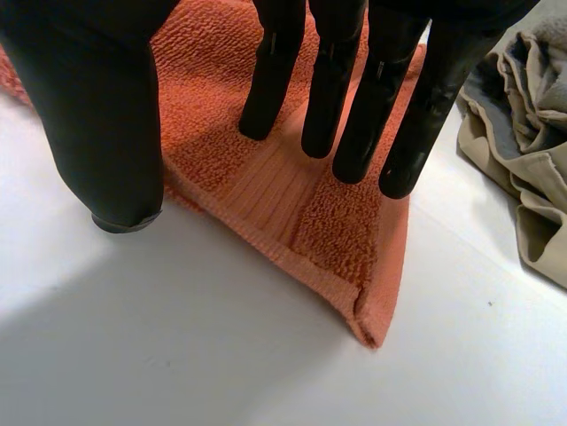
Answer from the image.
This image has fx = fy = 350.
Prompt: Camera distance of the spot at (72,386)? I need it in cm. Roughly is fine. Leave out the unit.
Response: 9

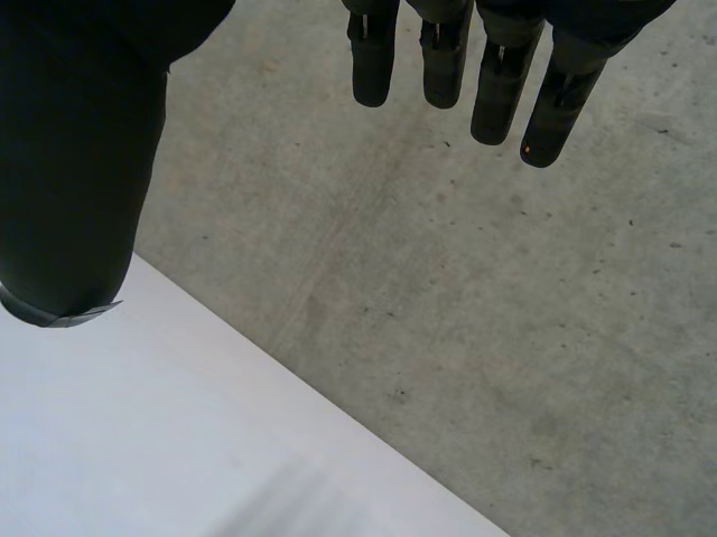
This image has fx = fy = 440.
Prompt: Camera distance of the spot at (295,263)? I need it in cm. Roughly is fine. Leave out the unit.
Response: 72

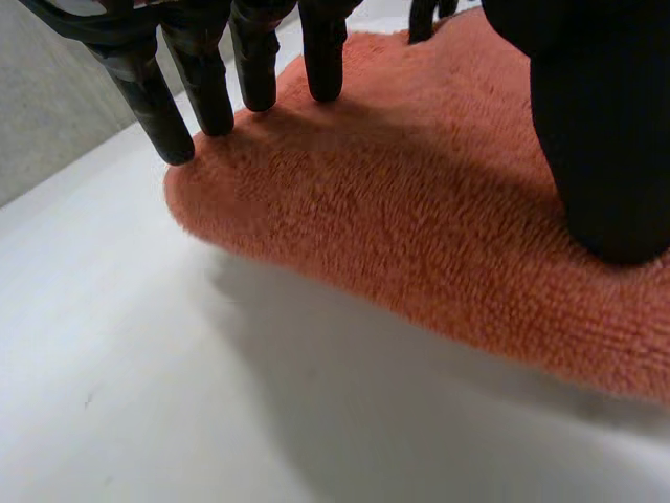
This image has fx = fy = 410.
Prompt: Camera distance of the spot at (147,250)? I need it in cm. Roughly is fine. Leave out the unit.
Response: 27

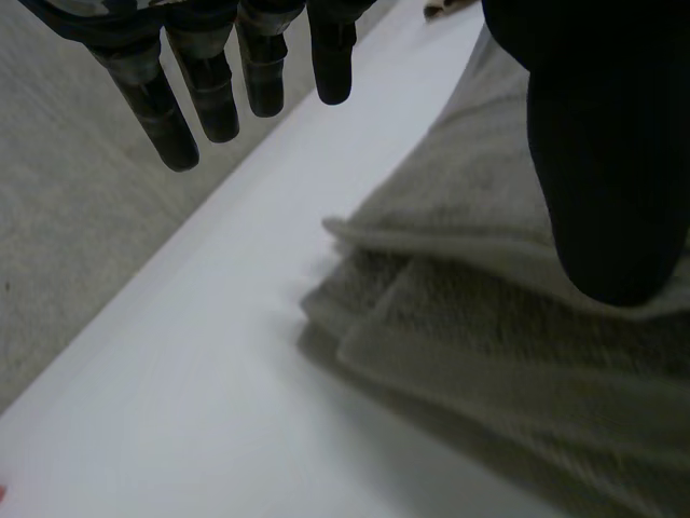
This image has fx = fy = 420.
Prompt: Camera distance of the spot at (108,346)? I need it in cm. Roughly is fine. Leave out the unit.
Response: 43

